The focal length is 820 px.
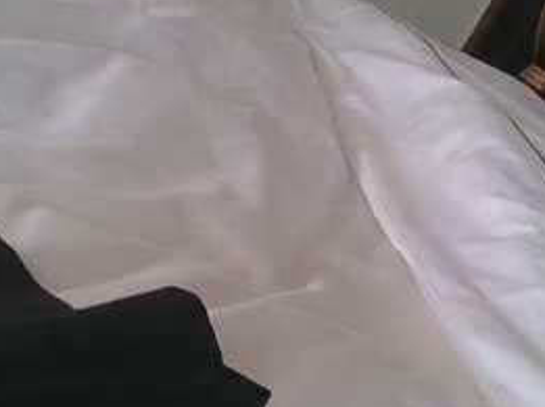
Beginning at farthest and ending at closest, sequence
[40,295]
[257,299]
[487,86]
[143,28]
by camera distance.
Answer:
[487,86] → [143,28] → [257,299] → [40,295]

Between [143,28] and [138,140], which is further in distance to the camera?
[143,28]

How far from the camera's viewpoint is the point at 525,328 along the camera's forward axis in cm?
47.8

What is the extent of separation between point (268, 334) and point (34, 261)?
111 millimetres

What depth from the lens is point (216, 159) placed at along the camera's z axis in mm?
550

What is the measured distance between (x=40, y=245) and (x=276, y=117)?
0.382 meters

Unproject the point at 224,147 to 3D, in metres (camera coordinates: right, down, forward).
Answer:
(-0.034, -0.039, 0.575)

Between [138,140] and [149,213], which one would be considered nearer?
[149,213]

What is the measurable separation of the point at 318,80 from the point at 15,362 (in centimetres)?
74.6

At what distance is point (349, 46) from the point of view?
44.27 inches

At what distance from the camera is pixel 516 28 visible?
3.318 metres

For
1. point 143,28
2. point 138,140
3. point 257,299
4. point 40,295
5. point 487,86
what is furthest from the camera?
point 487,86

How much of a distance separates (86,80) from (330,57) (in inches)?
22.65

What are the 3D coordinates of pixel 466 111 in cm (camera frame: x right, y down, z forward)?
(18.5, -8.7, 79.4)

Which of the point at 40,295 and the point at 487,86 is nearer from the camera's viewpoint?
the point at 40,295

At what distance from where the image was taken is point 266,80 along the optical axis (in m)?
0.794

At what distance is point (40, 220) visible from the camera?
1.259 ft

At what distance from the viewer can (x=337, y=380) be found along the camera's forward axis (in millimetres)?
373

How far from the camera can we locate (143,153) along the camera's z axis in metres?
0.509

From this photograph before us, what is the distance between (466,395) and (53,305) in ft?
0.709

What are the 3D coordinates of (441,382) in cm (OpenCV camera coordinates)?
(8.7, 9.3, 42.0)

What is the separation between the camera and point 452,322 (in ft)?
1.533

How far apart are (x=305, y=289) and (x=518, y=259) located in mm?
172
